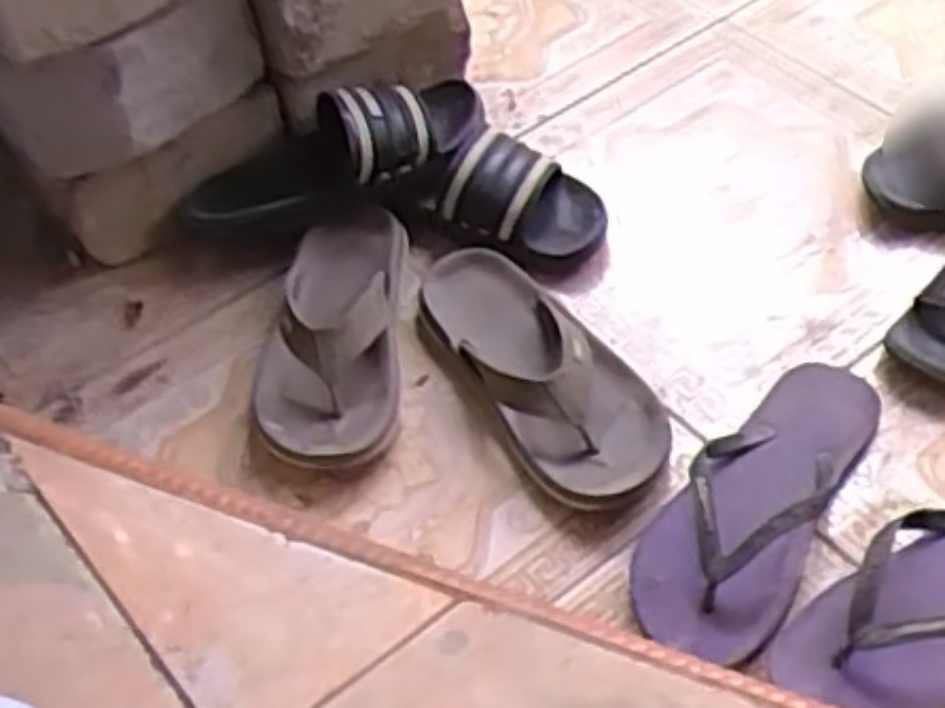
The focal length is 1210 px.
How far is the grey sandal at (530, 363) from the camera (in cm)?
91.8
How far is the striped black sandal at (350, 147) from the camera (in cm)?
103.6
